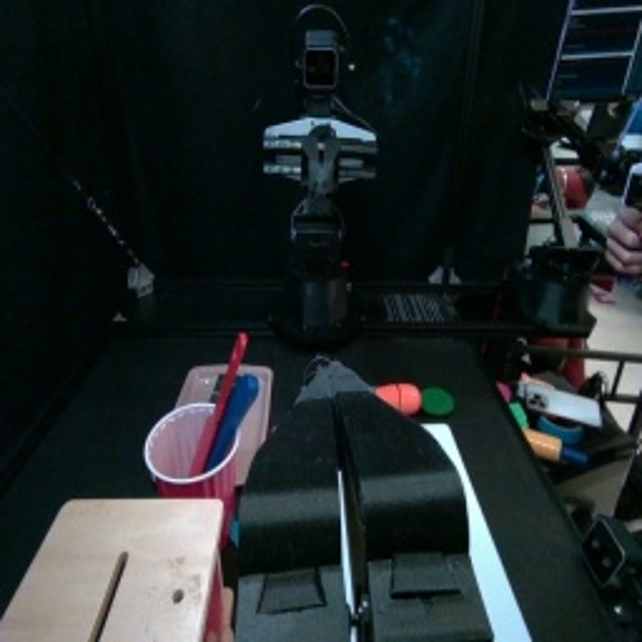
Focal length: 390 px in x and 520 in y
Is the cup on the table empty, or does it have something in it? It has a red and a blue stick-like object standing in it.
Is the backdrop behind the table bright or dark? Very dark
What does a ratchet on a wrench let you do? Keep turning without removing the wrench
Which of these is closer to the viewer: the cup at pixel (x=186, y=445) or pixel (x=68, y=394)? cup at pixel (x=186, y=445)
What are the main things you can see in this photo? A black gripper, a second robot arm, a cup, a wooden block with a slot, a shallow tray, a white sheet, an orange object and a green disc are in view.
